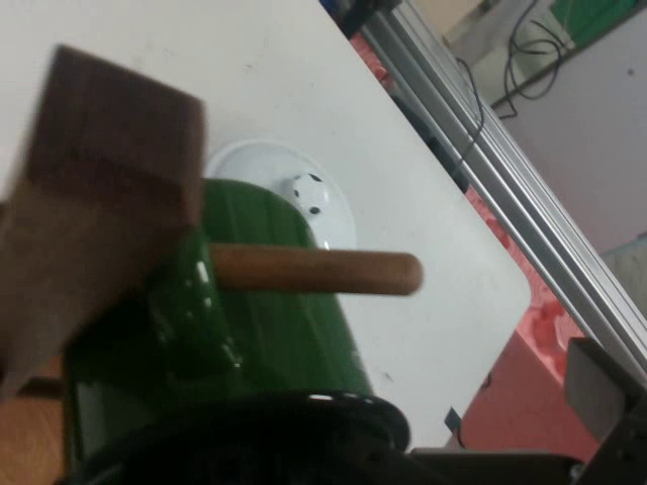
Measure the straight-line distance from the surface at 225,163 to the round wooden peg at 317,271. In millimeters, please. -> Somewhere around 228mm.
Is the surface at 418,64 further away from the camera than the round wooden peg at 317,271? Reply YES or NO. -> YES
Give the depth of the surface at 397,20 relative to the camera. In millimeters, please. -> It's 798mm away.
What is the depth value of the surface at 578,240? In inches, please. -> It's roughly 33.9in from the lens.
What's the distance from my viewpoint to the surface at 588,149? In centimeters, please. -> It's roughly 94.9cm from the lens.
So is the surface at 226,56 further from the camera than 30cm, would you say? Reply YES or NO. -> YES
